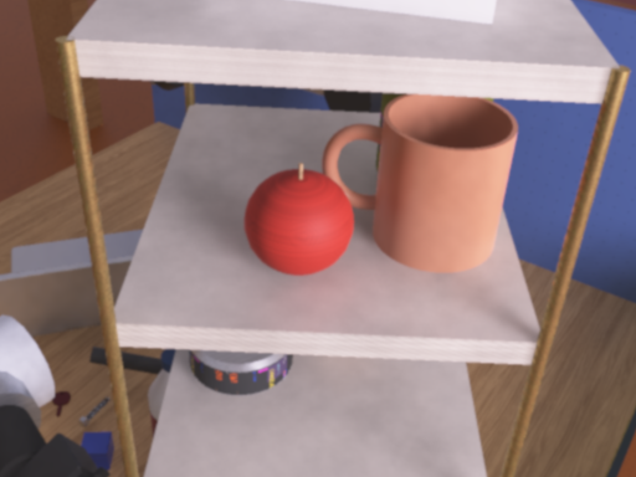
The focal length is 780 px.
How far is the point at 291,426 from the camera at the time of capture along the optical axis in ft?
1.953

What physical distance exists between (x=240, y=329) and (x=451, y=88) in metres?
0.181

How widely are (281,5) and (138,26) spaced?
0.075m

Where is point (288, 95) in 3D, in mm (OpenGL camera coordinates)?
(-56, 276, -1498)

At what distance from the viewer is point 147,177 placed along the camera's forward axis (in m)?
1.552

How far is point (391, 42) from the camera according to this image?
357mm

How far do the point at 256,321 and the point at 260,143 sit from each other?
0.211 m

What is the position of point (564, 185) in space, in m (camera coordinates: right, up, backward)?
(0.402, 0.086, -1.258)

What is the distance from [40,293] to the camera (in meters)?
1.041

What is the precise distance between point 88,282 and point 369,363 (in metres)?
0.529

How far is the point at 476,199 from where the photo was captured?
46.0 centimetres

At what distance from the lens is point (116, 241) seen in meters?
1.350

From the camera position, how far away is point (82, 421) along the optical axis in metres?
1.023

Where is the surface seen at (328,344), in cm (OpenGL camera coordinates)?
(0.6, -6.1, -44.4)

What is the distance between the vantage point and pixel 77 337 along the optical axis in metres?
1.169

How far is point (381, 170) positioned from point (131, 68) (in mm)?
184

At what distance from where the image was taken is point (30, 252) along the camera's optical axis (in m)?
1.315
